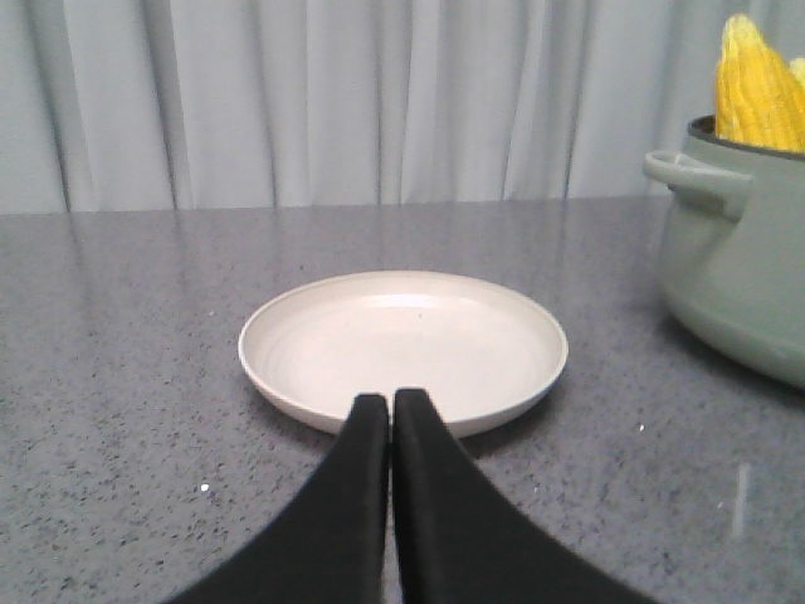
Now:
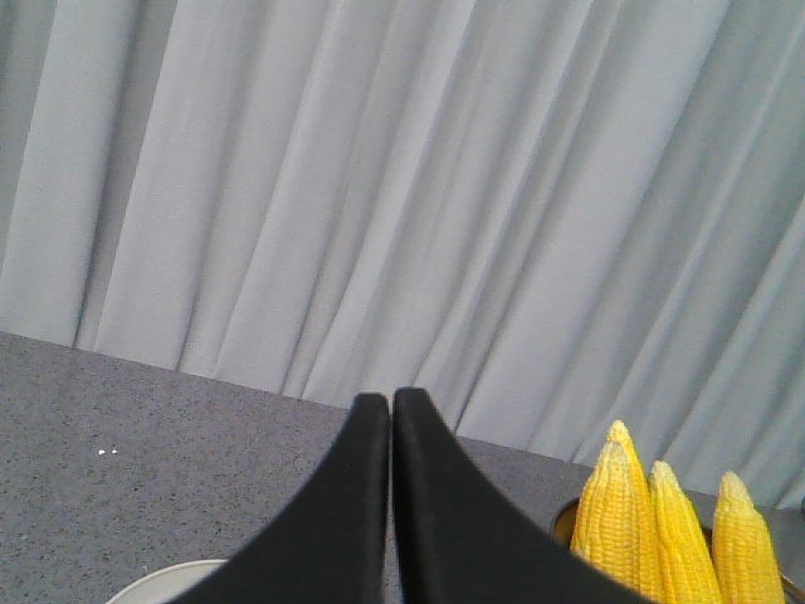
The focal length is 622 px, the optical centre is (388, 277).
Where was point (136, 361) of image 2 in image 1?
[236, 210]
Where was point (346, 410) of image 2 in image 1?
[447, 202]
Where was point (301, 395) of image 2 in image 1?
[400, 200]
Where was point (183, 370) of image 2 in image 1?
[281, 204]
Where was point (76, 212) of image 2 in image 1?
[132, 71]
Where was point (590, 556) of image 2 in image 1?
[741, 126]
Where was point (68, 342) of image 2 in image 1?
[169, 205]
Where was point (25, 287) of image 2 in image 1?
[114, 163]
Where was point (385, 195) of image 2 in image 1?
out of view
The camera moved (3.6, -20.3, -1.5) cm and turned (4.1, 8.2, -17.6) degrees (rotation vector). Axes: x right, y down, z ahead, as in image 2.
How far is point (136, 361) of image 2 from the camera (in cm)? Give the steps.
Same point in image 1: (236, 210)
Lens distortion: small
Corrected for the turn = (236, 210) rotated by (-4.1, -8.2, 17.6) degrees = (163, 194)
Parallax in y = 194 - 361 = -167 px
Pixels from centre = 194 - 277 = -83 px
Depth = (focal length * move down - pixels from centre * move ahead) / parallax = (622 * (-20.3) - (-83) * (-1.5)) / (-167) = (-12626.6 - 124.5) / (-167) = -12751.1 / (-167) = 76.4 cm
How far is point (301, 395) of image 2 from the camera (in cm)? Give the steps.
Same point in image 1: (400, 200)
Lens distortion: small
Corrected for the turn = (400, 200) rotated by (-4.1, -8.2, 17.6) degrees = (328, 238)
Parallax in y = 238 - 395 = -157 px
Pixels from centre = 238 - 277 = -39 px
Depth = (focal length * move down - pixels from centre * move ahead) / parallax = (622 * (-20.3) - (-39) * (-1.5)) / (-157) = (-12626.6 - 58.5) / (-157) = -12685.1 / (-157) = 80.8 cm
